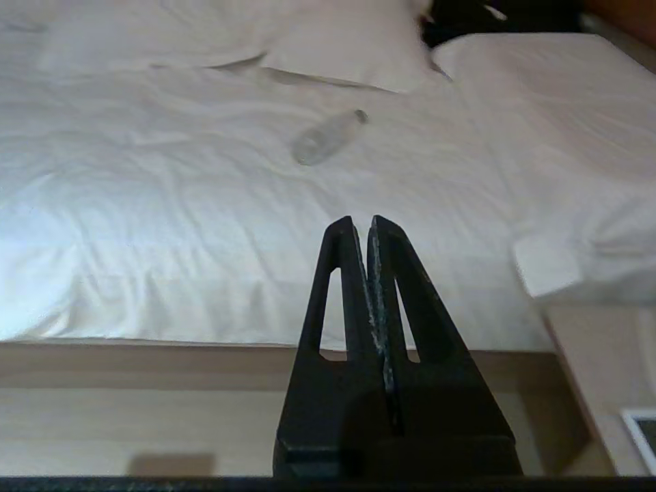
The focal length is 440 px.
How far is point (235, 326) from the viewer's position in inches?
31.24

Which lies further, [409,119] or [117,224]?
[409,119]

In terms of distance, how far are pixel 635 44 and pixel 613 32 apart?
0.109 m

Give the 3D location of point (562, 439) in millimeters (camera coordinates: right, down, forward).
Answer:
(554, 458, 1033)

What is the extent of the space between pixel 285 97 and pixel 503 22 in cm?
71.5

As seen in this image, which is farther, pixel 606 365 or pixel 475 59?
pixel 475 59

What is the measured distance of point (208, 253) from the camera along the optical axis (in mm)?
710

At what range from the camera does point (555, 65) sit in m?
0.984

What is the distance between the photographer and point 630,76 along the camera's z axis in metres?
0.935

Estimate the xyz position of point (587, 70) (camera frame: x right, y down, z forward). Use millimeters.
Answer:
(571, -388, 963)

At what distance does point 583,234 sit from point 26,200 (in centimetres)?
88.8

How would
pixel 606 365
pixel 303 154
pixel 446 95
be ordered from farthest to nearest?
pixel 446 95, pixel 303 154, pixel 606 365

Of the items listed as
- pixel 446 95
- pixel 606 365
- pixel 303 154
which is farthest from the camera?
pixel 446 95

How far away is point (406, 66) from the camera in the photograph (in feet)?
3.606

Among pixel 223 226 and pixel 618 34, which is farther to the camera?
pixel 618 34

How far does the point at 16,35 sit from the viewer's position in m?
1.352

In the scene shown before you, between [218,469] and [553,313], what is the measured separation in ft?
2.511

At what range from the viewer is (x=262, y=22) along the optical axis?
1.156 metres

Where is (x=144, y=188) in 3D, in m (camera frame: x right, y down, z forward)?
(-0.320, -0.100, 0.772)

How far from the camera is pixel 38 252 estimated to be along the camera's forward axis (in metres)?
0.719

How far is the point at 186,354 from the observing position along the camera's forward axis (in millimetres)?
996

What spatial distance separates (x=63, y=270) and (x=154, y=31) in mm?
734

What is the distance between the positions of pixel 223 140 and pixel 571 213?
647 millimetres
